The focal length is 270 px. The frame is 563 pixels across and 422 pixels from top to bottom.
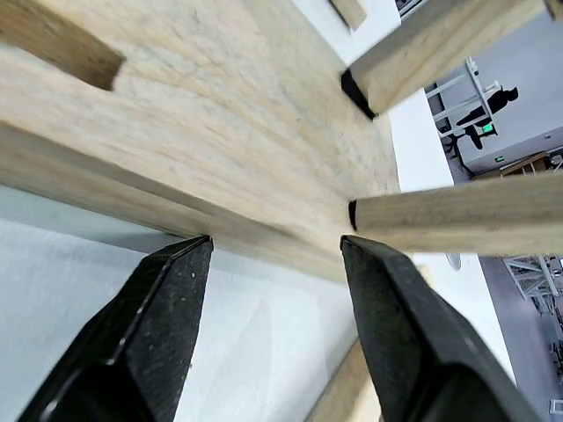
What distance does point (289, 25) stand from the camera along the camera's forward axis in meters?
0.139

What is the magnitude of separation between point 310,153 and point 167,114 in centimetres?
6.5

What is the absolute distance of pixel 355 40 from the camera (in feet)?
0.992

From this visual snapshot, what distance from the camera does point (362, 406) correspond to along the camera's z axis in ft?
0.371

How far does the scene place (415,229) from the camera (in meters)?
0.107

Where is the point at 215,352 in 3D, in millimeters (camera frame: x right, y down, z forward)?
(-22, 45, 96)

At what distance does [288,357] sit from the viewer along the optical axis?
118 mm

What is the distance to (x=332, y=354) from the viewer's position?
136 millimetres

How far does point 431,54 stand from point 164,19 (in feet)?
0.460

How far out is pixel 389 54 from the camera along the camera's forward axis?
152mm

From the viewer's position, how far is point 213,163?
0.081 metres

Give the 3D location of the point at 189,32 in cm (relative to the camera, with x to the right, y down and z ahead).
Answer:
(-2.9, -6.4, 8.8)

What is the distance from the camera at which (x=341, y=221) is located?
0.405 feet

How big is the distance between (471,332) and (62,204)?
4.30 inches

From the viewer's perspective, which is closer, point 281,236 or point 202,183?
point 202,183

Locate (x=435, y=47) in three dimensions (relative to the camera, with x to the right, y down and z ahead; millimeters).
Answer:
(86, -98, 145)

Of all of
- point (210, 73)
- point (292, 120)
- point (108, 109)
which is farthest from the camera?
point (292, 120)

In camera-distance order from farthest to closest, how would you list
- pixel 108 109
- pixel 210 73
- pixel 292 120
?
pixel 292 120 → pixel 210 73 → pixel 108 109

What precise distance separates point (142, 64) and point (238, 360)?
10.1 cm

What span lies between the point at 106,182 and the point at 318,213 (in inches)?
2.97

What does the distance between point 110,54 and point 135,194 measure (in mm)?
36

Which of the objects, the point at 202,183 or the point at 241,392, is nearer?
the point at 202,183
